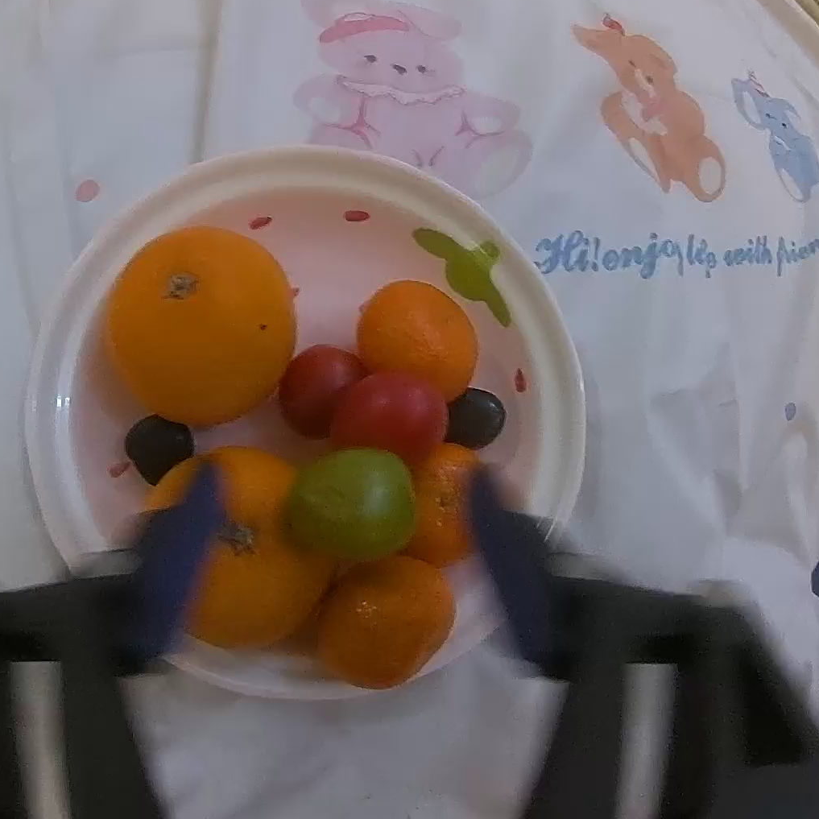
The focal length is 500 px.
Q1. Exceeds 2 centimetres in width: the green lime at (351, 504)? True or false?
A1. True

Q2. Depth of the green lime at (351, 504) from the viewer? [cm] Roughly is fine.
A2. 11 centimetres

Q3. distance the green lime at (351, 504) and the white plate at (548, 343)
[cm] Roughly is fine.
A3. 11 centimetres

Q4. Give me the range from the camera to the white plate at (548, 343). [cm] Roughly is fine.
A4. 18 centimetres

